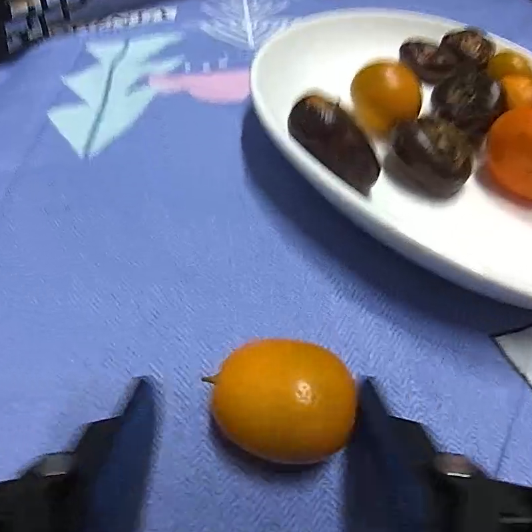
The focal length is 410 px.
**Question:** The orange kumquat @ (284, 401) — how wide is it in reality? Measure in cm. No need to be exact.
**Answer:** About 4 centimeters.

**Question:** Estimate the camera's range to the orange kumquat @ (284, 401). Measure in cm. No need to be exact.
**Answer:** Close to 10 centimeters.

